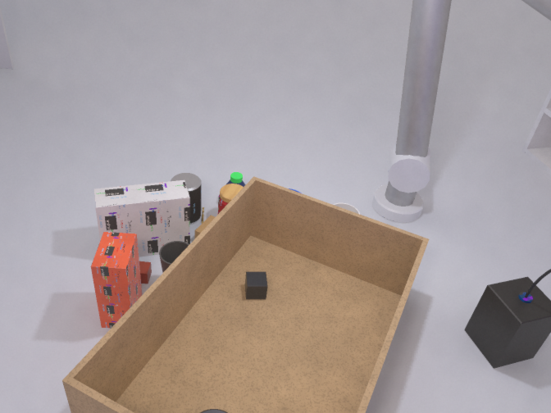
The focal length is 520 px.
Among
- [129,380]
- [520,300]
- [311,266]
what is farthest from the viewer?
[311,266]

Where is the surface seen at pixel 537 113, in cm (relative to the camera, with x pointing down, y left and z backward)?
(-34.6, -97.3, -195.6)

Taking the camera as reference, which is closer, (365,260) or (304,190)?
(365,260)

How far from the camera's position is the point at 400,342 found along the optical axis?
1054mm

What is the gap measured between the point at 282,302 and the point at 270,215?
207 mm

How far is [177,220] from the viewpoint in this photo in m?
1.133

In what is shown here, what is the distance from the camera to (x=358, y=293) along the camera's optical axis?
114.4cm

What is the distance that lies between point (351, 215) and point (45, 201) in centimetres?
76.8

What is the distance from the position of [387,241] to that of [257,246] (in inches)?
12.33

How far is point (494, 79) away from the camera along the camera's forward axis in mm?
2171

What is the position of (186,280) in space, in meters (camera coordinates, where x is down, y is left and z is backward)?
(0.143, 0.172, -0.988)

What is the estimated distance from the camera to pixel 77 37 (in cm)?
212.3

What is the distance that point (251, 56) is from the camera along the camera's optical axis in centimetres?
212.7

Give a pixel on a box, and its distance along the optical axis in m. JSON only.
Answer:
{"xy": [146, 213], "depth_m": 1.095}

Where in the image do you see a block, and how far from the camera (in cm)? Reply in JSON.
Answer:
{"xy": [256, 285], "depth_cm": 107.3}

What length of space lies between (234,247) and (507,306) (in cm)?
57.1

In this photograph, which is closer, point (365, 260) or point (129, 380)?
point (129, 380)

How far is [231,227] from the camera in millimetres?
1116

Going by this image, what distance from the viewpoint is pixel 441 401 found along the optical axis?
0.958 m
